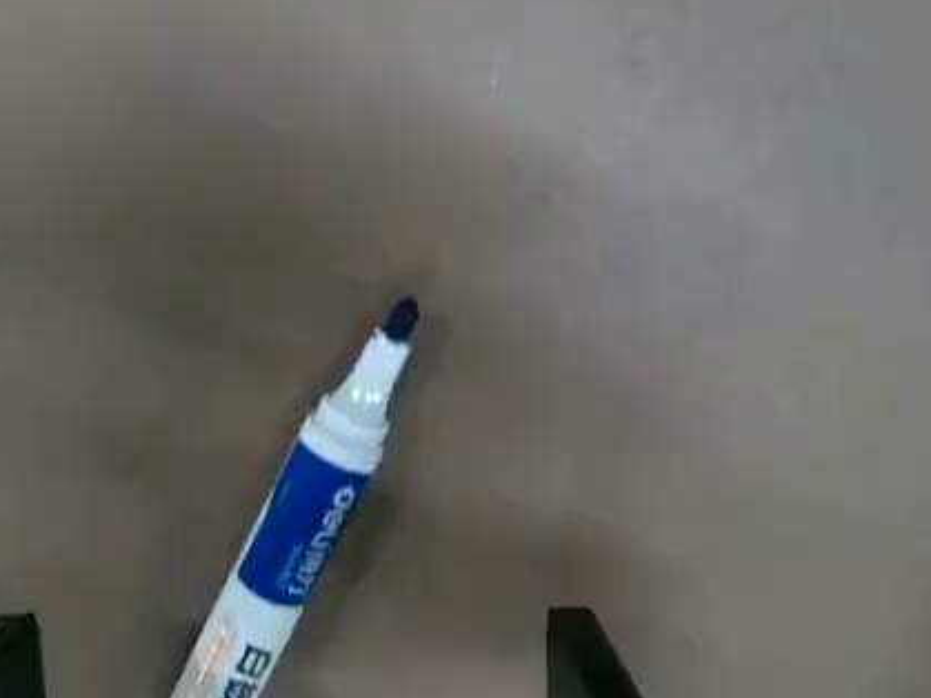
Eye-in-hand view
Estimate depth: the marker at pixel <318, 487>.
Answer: Around 5.9 inches.
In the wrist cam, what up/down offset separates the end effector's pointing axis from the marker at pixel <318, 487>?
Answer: Up: 1.0 inches.
